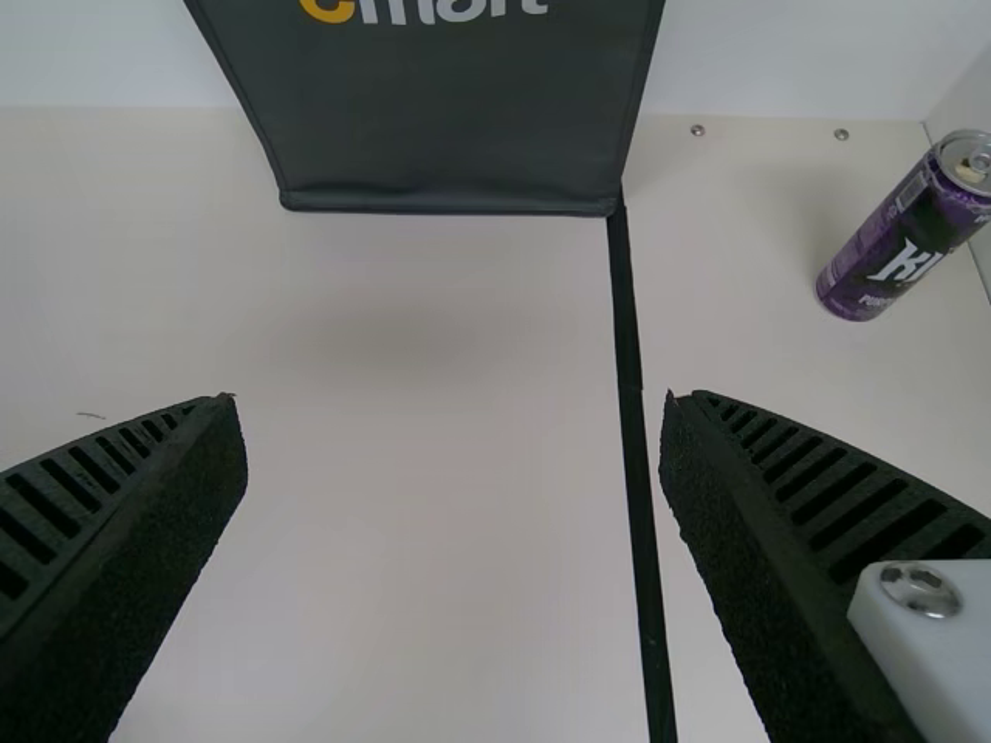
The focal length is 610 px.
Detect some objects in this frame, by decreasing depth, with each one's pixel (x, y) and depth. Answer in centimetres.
1. black emart bag: [377, 106], 44.4 cm
2. purple can: [945, 198], 37.1 cm

